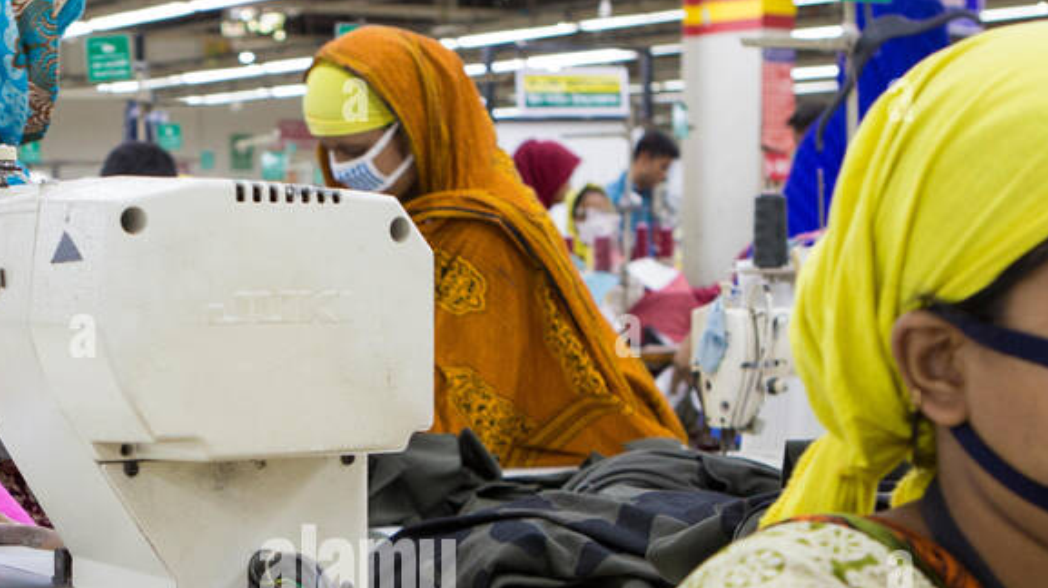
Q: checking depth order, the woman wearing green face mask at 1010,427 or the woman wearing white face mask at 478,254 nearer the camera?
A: the woman wearing green face mask
